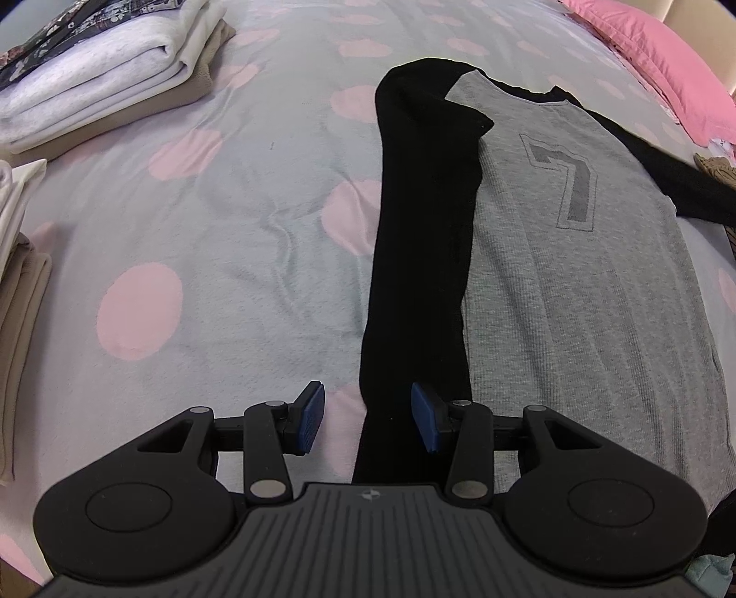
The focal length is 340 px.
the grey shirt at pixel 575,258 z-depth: 24.6 centimetres.
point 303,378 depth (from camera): 19.3 centimetres.
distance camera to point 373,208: 24.4 centimetres.
